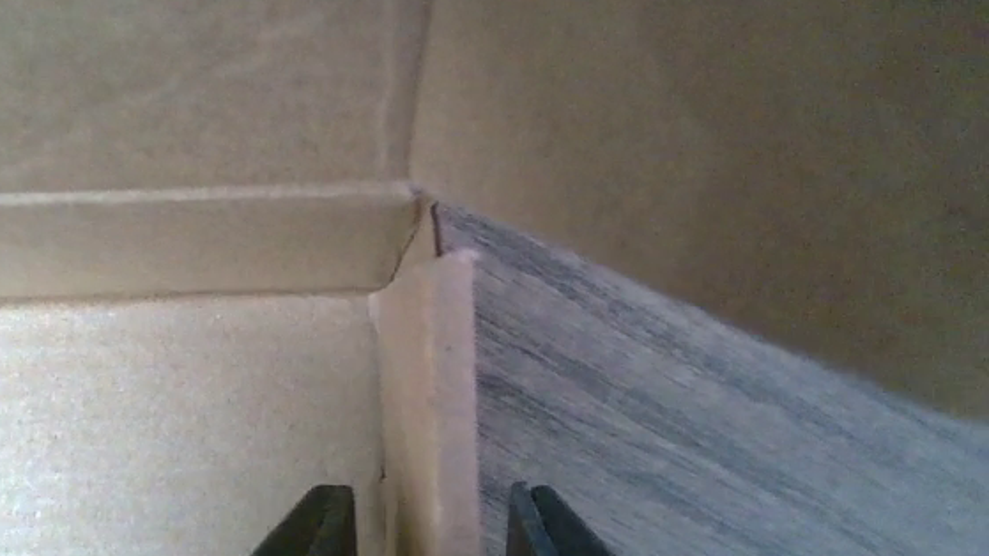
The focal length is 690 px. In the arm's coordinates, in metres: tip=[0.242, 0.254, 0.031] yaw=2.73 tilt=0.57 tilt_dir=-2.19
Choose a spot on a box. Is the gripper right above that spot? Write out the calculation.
Box: pixel (158, 296)
Going straight down, the gripper lands at: (430, 527)
Error right in the image ≈ -0.041 m
Error up in the image ≈ 0.032 m
Image right, in the arm's axes = (cos(yaw), sin(yaw)) = (cos(2.73), sin(2.73)) = (-0.916, 0.400)
Image up, in the arm's axes = (-sin(yaw), cos(yaw)) = (-0.400, -0.916)
Move = error right × image right + error up × image up = -0.041 × (-0.916, 0.400) + 0.032 × (-0.400, -0.916) = (0.025, -0.046) m
Target = tip + move = (0.242, 0.254) + (0.025, -0.046) = (0.267, 0.208) m
Length of the move = √(0.025² + (-0.046)²) = 0.052 m
Lined up (within 0.02 m)? 0.052 ≥ 0.02, so no
